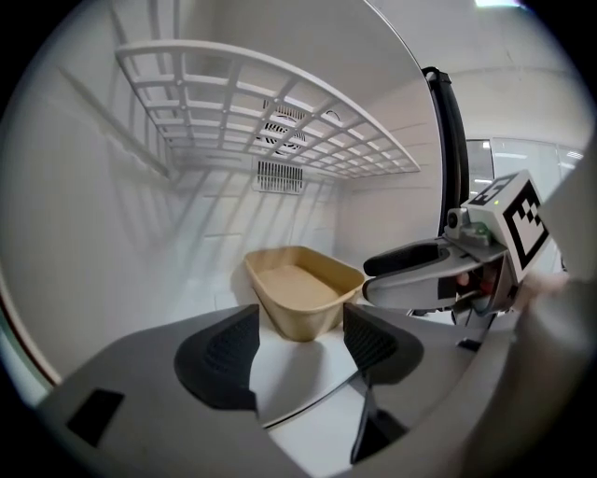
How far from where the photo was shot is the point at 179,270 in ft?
0.563

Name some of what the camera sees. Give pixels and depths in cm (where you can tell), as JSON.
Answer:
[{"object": "vent", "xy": [280, 173], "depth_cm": 23.9}, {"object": "container", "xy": [304, 299]}]

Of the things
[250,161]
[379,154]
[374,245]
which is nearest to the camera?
[379,154]

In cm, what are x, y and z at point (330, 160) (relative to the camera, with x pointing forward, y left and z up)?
(21.9, -5.1, 13.1)

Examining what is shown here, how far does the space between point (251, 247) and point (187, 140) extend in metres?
0.182

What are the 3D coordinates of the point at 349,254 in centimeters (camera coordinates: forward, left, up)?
(33.2, -11.8, -4.2)

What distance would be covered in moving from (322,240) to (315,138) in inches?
8.53

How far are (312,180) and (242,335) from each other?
10.94 inches

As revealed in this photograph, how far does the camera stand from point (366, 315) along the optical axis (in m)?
0.067

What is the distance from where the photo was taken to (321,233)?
0.314 m

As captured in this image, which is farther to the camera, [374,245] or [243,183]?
[374,245]

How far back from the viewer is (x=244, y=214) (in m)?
0.219

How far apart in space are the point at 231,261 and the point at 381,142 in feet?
1.218

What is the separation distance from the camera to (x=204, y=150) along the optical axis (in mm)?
165

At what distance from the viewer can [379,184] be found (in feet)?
0.850

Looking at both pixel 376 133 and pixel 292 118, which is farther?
pixel 292 118

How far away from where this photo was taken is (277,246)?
0.855 feet

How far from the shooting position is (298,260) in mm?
290
